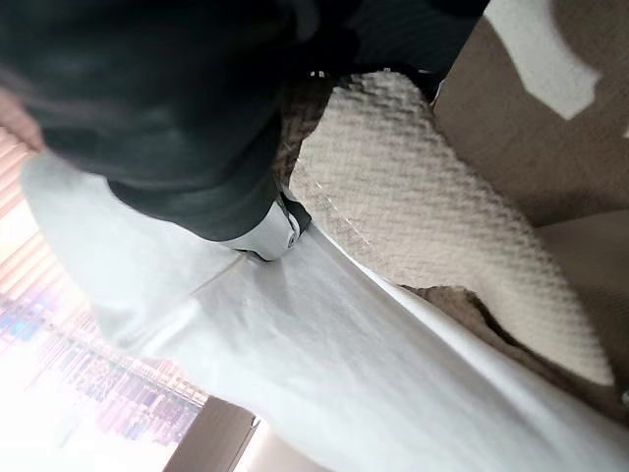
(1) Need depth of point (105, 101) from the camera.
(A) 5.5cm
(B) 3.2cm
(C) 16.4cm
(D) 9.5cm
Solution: (A) 5.5cm
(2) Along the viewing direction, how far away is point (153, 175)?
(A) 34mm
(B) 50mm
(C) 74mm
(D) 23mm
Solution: (C) 74mm
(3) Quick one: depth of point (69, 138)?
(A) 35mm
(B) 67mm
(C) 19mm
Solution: (B) 67mm
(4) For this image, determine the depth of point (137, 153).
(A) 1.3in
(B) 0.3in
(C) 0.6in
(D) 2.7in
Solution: (D) 2.7in
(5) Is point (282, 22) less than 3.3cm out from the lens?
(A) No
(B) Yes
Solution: (A) No
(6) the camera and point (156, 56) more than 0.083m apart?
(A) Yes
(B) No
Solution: (B) No
